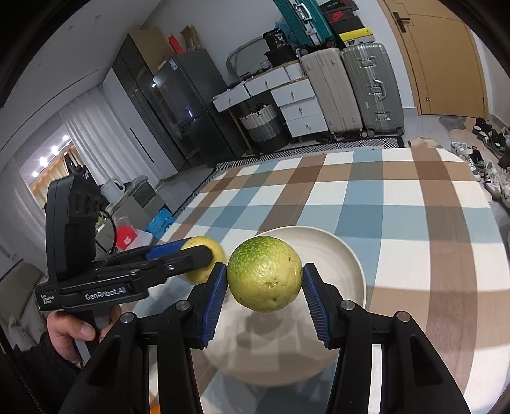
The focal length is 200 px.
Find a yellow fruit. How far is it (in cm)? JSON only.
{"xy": [199, 276], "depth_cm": 17.3}
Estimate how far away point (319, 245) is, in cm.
23.3
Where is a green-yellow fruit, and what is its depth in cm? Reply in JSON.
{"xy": [264, 269], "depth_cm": 10.1}
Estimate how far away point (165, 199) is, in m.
2.663
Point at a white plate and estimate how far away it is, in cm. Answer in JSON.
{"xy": [277, 348], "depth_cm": 17.1}
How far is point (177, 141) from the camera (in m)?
2.506
